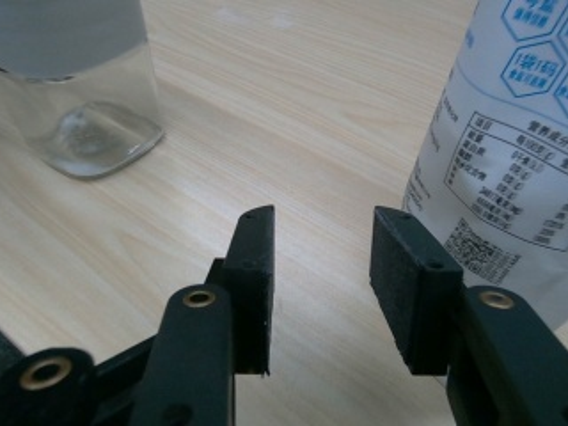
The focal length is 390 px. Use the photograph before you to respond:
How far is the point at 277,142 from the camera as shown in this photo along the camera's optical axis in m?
0.265

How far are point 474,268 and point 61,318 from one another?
0.560ft

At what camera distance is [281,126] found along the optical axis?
0.907 ft

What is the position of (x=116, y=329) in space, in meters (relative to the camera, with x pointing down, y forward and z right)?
(0.052, 0.172, -0.074)

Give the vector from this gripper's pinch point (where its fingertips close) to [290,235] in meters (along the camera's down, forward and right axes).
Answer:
(0.006, 0.102, -0.007)

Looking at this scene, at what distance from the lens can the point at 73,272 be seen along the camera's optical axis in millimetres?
189

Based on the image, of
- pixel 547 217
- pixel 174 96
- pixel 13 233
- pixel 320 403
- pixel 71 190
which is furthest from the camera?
pixel 174 96

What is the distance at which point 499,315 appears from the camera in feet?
0.209

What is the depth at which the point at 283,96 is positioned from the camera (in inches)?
11.86

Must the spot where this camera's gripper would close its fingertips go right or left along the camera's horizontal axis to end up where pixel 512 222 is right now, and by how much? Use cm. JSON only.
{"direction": "right", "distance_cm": 5.2}

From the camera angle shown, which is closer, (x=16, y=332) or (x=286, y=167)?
(x=16, y=332)

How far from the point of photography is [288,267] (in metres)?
0.200

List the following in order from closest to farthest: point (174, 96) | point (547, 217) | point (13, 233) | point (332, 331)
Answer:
point (547, 217) < point (332, 331) < point (13, 233) < point (174, 96)

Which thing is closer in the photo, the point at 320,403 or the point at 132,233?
the point at 320,403

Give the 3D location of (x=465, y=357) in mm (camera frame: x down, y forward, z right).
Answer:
(26, 68, 33)

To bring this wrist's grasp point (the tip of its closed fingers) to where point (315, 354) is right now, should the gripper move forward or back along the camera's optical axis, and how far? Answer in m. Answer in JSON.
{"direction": "forward", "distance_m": 0.059}

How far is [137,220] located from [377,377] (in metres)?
0.145

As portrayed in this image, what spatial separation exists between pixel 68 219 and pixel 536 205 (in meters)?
0.213

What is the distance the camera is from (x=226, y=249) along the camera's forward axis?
20.5 centimetres

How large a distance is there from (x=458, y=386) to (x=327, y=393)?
102mm

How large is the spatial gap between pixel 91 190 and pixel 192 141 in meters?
0.071

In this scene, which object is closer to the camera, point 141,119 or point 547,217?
point 547,217

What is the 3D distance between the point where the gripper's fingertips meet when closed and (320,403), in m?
0.085

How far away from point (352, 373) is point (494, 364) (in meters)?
0.122

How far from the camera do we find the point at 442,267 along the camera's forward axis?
73 mm

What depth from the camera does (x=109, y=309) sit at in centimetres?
17.7

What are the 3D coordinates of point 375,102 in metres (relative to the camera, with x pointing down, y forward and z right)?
(-0.089, 0.306, 0.073)
